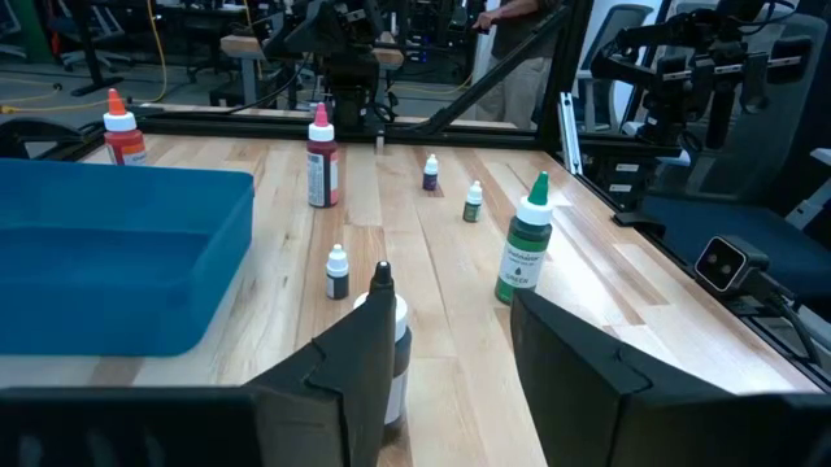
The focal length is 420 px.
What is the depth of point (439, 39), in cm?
340.1
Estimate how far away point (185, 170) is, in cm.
39.6
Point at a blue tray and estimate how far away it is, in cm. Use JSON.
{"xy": [125, 238], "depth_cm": 40.8}
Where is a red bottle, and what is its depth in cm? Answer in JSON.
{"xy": [321, 147], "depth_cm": 47.3}
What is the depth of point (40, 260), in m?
0.367
